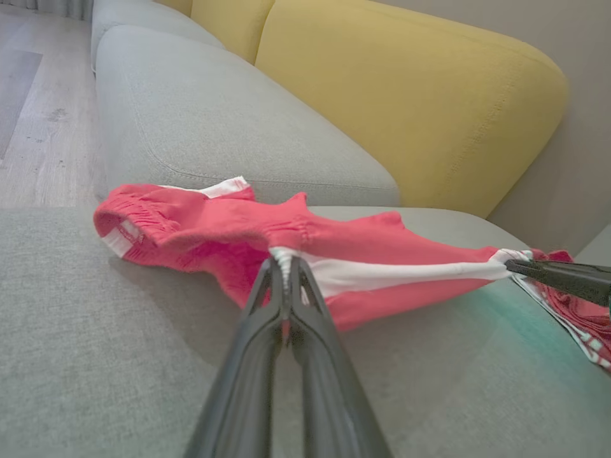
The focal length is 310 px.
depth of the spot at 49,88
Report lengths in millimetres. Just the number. 1245
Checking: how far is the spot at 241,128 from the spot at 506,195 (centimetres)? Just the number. 75.9
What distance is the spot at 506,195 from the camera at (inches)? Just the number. 35.4
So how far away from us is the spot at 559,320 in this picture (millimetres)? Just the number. 359
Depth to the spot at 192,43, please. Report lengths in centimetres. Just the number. 110.9
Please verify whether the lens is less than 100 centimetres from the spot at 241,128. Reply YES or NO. YES
